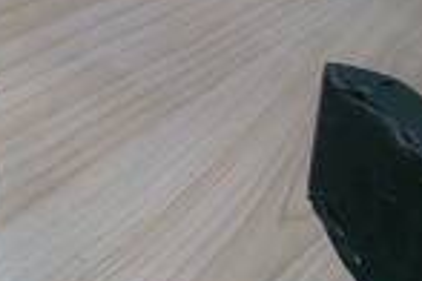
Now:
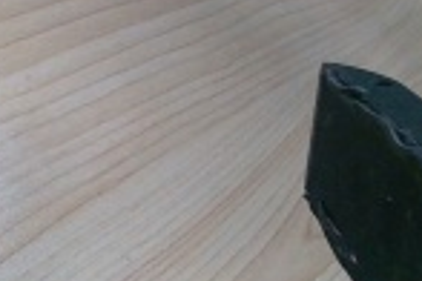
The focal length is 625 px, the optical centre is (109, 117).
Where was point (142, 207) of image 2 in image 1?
[97, 202]
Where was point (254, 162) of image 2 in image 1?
[223, 143]
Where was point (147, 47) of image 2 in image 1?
[105, 28]
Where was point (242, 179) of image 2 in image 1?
[210, 163]
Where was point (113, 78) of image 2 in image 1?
[66, 65]
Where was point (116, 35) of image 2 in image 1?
[70, 19]
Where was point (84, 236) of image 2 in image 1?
[33, 237]
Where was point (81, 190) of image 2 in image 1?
[30, 188]
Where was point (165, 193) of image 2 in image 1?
[123, 184]
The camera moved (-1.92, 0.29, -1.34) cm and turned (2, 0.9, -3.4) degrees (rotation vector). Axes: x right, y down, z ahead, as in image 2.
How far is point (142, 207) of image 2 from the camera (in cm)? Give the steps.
In image 1: (97, 202)
Lens distortion: small
With the camera's turn undone = (97, 202) rotated by (-2, -0.9, 3.4) degrees = (81, 223)
Disparity in x = 81 - 142 = -61 px
Pixels from centre = 81 - 109 = -28 px
Depth = (focal length * move right - pixels from centre * move ahead) / disparity = (625 * (-1.92) - (-28) * (-1.34)) / (-61) = (-1200 - 37.52) / (-61) = -1237.52 / (-61) = 20.3 cm
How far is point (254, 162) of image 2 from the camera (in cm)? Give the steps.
In image 1: (223, 143)
Lens distortion: small
With the camera's turn undone = (223, 143) rotated by (-2, -0.9, 3.4) degrees = (211, 171)
Disparity in x = 211 - 254 = -43 px
Pixels from centre = 211 - 109 = 102 px
Depth = (focal length * move right - pixels from centre * move ahead) / disparity = (625 * (-1.92) - 102 * (-1.34)) / (-43) = (-1200 - (-136.68)) / (-43) = -1063.32 / (-43) = 24.7 cm
